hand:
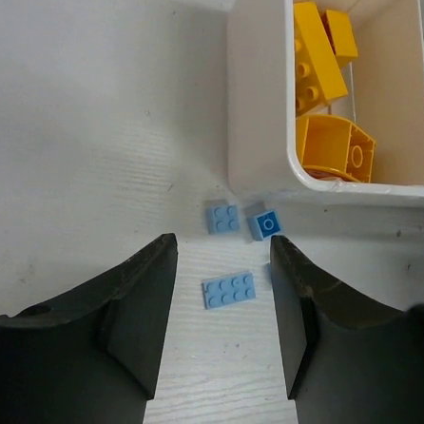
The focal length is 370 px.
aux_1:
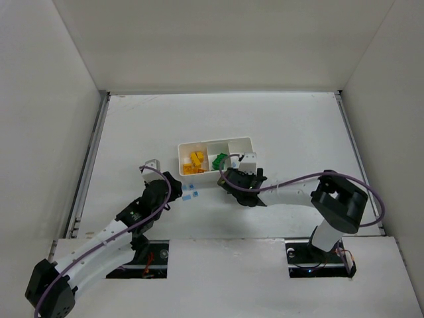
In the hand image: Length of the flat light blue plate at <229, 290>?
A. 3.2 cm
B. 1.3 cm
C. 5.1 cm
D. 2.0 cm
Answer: A
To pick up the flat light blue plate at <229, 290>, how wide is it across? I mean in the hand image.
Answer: 1.7 cm
